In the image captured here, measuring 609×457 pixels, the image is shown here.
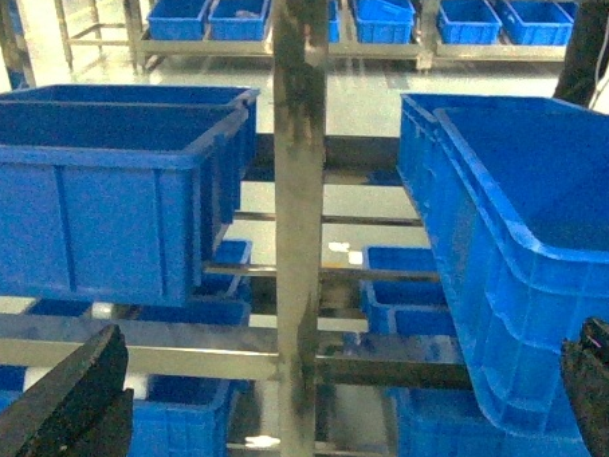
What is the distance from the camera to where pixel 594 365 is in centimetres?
9.4

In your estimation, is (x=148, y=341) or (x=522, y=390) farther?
(x=148, y=341)

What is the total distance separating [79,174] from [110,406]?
18.57 inches

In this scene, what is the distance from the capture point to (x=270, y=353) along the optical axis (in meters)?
0.528

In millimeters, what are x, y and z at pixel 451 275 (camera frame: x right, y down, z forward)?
(163, 52, 607)

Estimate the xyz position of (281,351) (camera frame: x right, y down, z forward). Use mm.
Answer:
(-22, 117, 522)

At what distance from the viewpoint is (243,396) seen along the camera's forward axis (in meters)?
1.215

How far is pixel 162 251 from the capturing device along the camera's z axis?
55.2 cm

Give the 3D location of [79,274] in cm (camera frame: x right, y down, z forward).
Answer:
(-23.4, 4.7, 56.7)

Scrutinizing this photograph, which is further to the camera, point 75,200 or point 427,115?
point 427,115

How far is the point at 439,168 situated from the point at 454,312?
0.749 feet

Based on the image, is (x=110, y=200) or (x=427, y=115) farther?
(x=427, y=115)

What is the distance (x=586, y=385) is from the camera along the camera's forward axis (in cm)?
9.7

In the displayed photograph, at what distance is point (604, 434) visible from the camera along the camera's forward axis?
3.66 inches

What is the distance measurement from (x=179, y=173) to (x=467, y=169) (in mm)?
286

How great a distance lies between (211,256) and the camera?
2.137ft

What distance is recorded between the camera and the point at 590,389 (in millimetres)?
96

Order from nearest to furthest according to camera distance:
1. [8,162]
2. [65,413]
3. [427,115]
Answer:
[65,413], [8,162], [427,115]

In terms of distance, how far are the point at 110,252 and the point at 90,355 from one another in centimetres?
49.5

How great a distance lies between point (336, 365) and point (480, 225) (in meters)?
0.191

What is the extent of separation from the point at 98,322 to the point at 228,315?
20.04 inches

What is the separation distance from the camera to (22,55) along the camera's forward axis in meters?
1.097

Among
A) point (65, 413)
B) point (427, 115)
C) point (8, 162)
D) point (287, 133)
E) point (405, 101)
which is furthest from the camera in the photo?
point (405, 101)
